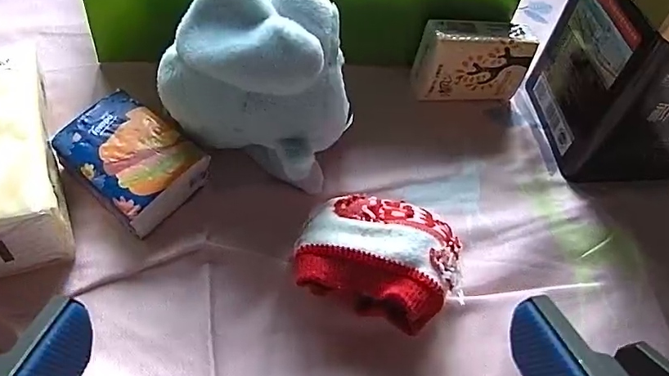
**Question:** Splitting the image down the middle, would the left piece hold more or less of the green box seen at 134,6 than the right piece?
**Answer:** more

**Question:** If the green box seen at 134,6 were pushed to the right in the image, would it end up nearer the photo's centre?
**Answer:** yes

